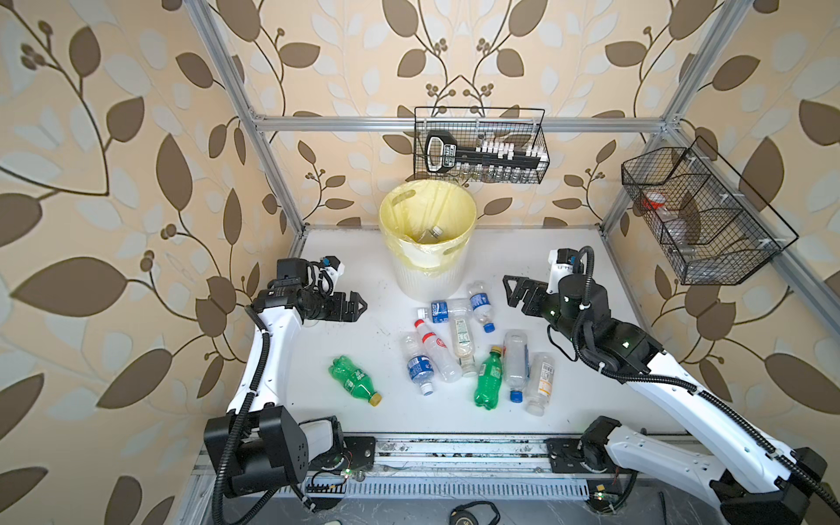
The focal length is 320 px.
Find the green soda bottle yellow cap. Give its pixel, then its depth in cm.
(354, 379), 80.9 cm
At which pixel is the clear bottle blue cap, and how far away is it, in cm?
(516, 348), 89.4 cm
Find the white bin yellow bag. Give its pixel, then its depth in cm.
(427, 226), 106.5 cm
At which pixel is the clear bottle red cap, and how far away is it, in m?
(442, 360), 0.857 m
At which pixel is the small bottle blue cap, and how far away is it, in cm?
(480, 298), 96.5 cm
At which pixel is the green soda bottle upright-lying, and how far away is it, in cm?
(488, 394), 83.0 cm
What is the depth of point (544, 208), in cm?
119.4
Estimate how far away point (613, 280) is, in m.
1.082
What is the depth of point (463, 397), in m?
0.836
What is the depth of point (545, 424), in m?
0.796
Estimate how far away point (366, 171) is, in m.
1.068
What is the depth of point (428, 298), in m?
1.013
